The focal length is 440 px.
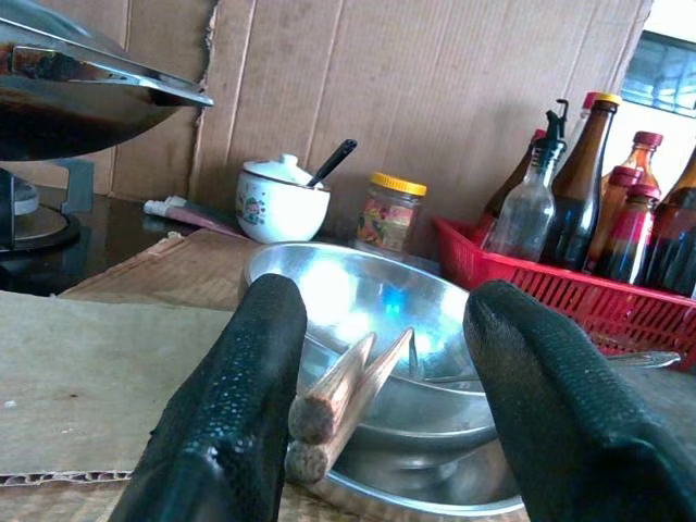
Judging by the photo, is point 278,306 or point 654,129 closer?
point 278,306

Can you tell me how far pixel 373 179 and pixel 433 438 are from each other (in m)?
0.435

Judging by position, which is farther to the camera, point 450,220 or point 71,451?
point 450,220

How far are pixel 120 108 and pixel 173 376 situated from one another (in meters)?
0.206

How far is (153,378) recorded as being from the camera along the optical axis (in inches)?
8.44

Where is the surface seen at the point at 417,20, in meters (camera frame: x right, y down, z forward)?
(0.093, -0.309, 0.578)

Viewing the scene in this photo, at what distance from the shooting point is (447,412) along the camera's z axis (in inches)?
6.28

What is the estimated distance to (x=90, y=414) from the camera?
18.0 centimetres

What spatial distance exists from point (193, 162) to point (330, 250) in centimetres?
43.3

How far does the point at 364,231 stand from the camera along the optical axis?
0.568 m

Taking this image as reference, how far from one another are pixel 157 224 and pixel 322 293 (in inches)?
13.52

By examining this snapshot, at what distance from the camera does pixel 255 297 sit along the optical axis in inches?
3.49

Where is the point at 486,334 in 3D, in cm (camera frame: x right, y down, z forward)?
(2.9, 1.6, 9.0)

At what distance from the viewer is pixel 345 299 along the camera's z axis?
25.9cm

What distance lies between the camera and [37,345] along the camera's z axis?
0.690ft

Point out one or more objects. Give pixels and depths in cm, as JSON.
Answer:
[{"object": "shallower steel dish", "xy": [436, 480], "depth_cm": 16.5}]

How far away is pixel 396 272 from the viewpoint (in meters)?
0.272
